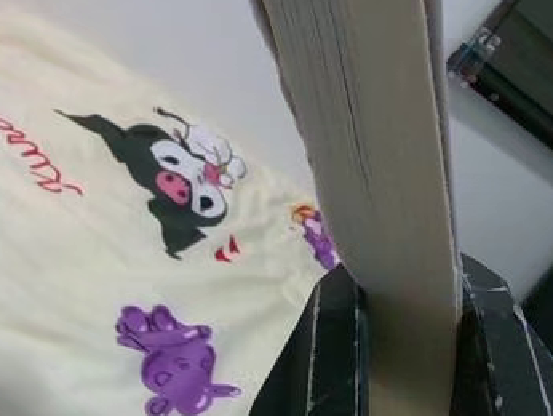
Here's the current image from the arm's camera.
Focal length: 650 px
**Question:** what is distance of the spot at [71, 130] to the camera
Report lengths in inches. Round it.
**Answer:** around 28 in

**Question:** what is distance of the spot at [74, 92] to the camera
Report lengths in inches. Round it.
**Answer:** around 31 in

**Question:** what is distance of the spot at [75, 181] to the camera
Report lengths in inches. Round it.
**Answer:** around 25 in

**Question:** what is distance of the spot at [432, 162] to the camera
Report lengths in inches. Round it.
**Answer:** around 3 in

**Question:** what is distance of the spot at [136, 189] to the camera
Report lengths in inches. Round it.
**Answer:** around 27 in

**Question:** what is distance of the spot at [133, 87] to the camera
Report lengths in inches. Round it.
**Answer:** around 33 in

